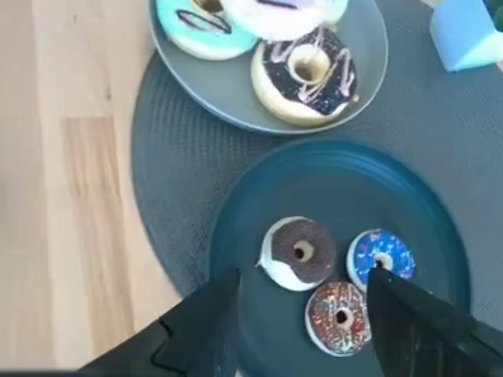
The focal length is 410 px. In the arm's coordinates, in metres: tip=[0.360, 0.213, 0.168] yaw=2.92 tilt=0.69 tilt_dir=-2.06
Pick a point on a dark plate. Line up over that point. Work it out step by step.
Dark plate: at (248, 362)
Where the gripper would land: (231, 328)
Gap right in the picture ≈ 0.009 m
Gap up in the picture ≈ -0.022 m
Picture right, in the arm's axes = (cos(yaw), sin(yaw)) = (cos(2.92), sin(2.92)) = (-0.976, 0.220)
Picture up, in the arm's axes = (-sin(yaw), cos(yaw)) = (-0.220, -0.976)
Move = gap right × picture right + gap up × picture up = 0.009 × (-0.976, 0.220) + (-0.022) × (-0.220, -0.976) = (-0.004, 0.023) m
Goal = tip + move = (0.360, 0.213) + (-0.004, 0.023) = (0.356, 0.236) m
Distance to move = √((-0.004)² + 0.023²) = 0.023 m
Already lined up (within 0.02 m)? 0.023 ≥ 0.02, so no
